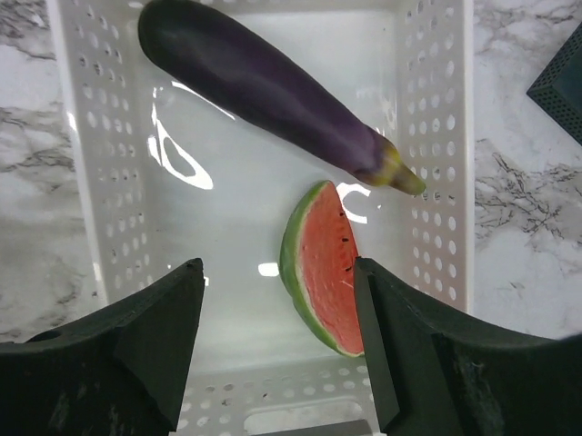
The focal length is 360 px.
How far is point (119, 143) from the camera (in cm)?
21.6
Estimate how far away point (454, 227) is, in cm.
21.3
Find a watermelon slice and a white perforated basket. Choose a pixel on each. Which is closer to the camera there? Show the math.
Watermelon slice: pixel (323, 267), depth ≈ 24.9 cm
White perforated basket: pixel (101, 182), depth ≈ 19.1 cm
Depths: 19.1 < 24.9
Answer: white perforated basket
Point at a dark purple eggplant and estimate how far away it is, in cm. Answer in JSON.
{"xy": [274, 91], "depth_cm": 21.6}
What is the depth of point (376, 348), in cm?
11.1
